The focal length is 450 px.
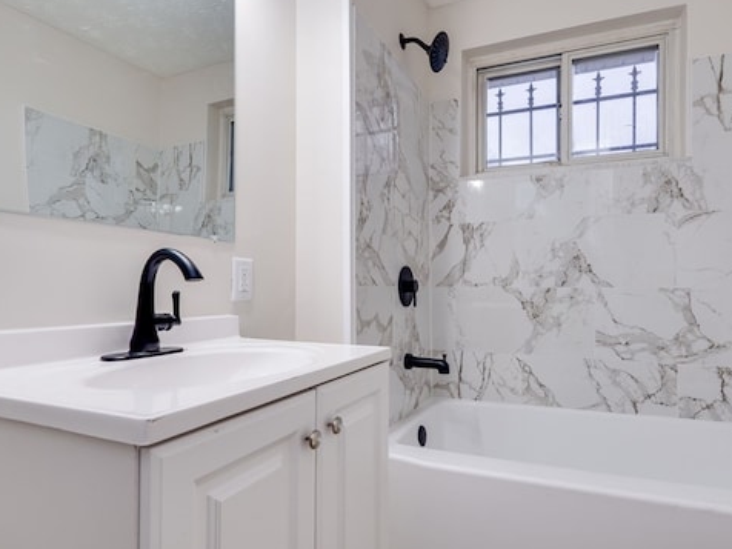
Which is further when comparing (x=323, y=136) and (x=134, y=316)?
(x=323, y=136)

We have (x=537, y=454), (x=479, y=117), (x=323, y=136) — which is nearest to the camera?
(x=323, y=136)

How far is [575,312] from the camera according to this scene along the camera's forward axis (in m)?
1.99

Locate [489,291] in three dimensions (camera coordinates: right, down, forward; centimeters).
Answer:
(61, 8, 216)

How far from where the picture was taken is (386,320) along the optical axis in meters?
1.81

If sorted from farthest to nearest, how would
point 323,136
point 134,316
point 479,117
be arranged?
point 479,117 → point 323,136 → point 134,316

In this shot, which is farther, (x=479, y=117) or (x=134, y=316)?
(x=479, y=117)

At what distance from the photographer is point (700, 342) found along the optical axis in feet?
5.80

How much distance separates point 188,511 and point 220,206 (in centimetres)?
92

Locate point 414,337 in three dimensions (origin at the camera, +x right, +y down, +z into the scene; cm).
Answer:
(23, 29, 208)

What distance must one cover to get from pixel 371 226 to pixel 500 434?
1153 millimetres

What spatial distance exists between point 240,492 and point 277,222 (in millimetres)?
1044

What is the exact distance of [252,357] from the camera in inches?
42.6

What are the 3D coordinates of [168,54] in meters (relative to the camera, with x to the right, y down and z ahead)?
(-0.49, -0.55, 1.18)

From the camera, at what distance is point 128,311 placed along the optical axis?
3.43ft

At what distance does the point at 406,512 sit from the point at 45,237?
114cm

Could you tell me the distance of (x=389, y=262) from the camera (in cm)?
186

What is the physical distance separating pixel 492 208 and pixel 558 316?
599mm

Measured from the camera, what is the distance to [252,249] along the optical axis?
1.42 meters

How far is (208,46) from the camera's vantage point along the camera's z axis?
128cm

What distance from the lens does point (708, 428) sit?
1688 mm

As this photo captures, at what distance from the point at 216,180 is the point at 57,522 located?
3.02 ft
